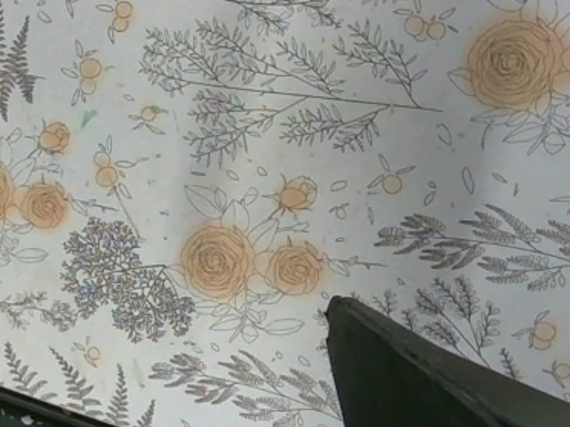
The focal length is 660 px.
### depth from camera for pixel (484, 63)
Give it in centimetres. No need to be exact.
34 cm

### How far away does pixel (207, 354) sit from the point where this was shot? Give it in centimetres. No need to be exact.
36 cm

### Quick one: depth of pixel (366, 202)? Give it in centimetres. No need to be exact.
35 cm

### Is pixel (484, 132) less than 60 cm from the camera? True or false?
True

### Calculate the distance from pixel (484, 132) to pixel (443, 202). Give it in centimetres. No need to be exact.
4 cm

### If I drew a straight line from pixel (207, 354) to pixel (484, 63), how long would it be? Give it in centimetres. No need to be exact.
20 cm

